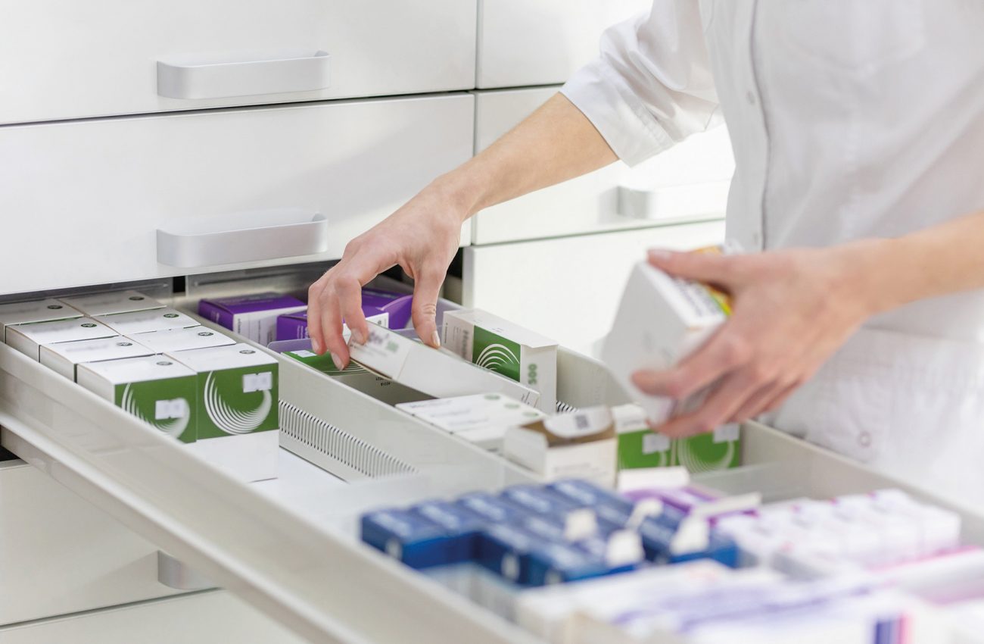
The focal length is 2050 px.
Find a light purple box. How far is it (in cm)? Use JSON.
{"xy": [250, 313], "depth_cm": 167.7}
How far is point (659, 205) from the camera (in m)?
1.80
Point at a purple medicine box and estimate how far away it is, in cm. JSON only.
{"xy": [371, 309], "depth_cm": 169.7}
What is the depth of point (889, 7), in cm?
141.7
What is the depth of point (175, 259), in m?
1.61
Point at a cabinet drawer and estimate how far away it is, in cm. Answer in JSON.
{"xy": [604, 187], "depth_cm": 181.2}
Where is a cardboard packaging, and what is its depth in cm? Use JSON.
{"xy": [431, 367], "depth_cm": 152.3}
